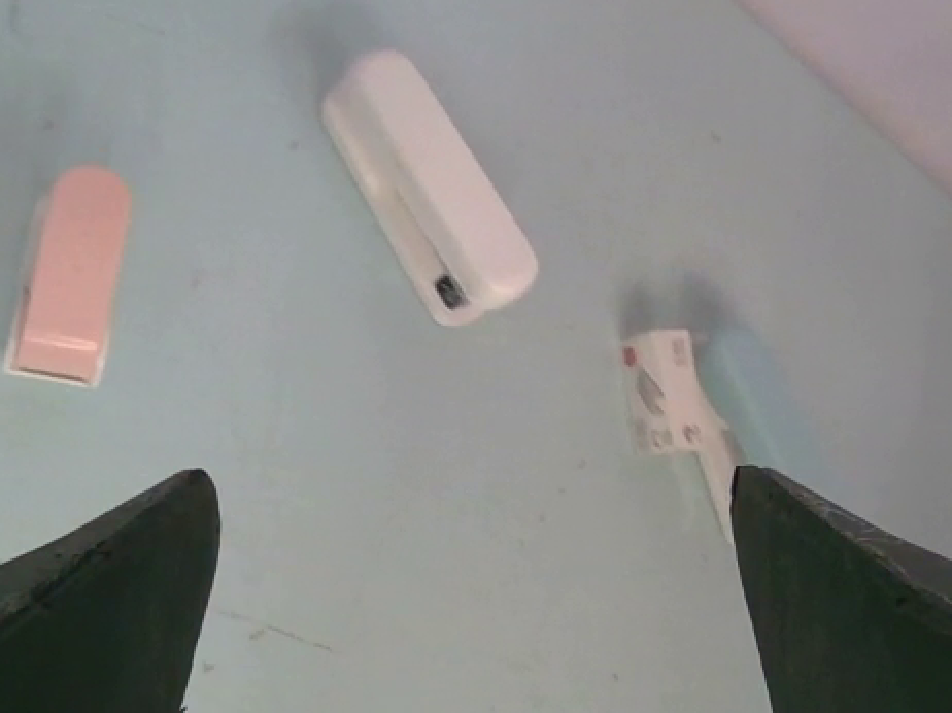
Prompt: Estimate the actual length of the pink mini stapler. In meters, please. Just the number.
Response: 0.065

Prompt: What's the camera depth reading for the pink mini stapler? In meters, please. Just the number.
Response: 0.262

